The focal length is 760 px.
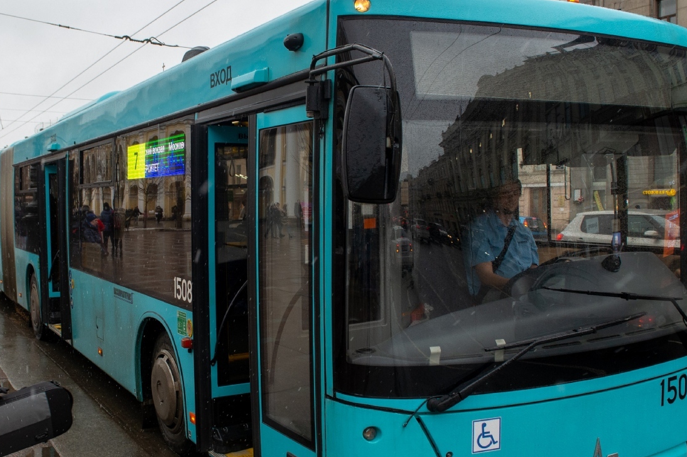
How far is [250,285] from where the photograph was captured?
4.10 m

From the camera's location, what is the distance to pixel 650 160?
3983mm

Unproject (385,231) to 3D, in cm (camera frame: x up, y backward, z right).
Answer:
(-2, -329, 17)

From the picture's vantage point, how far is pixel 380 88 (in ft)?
10.2

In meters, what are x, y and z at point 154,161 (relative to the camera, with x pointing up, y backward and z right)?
(0.51, -5.66, -1.43)

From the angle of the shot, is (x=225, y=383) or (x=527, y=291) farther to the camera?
(x=225, y=383)

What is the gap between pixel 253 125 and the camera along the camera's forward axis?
13.6 feet

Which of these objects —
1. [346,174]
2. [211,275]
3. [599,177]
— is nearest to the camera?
[346,174]

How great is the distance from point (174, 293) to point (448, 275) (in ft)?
7.89

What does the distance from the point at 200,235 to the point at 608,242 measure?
7.68ft

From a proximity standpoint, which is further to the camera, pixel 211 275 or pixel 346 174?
pixel 211 275

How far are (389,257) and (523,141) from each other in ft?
2.80

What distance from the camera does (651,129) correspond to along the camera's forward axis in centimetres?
399

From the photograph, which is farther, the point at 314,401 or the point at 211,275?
the point at 211,275

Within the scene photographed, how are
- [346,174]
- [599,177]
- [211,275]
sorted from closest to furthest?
[346,174] → [599,177] → [211,275]

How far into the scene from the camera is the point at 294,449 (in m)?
3.77

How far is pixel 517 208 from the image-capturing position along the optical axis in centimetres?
359

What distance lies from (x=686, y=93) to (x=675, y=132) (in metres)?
0.24

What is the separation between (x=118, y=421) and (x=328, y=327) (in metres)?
3.71

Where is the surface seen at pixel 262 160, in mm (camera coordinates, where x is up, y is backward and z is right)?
(366, -4064, -439)

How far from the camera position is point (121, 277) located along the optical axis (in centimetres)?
628

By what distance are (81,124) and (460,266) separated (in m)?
5.54

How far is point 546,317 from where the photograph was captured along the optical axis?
354cm
